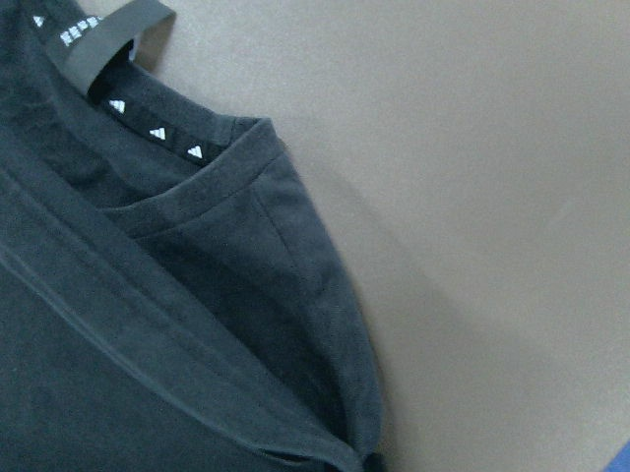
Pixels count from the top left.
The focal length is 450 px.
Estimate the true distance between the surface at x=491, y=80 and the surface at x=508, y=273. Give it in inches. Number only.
3.2
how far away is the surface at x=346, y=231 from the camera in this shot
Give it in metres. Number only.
0.188
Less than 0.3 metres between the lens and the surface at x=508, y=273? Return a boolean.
true
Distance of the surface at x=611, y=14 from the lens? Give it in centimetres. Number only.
18.8
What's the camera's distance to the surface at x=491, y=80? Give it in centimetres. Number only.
18.9
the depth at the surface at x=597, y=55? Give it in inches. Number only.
7.4
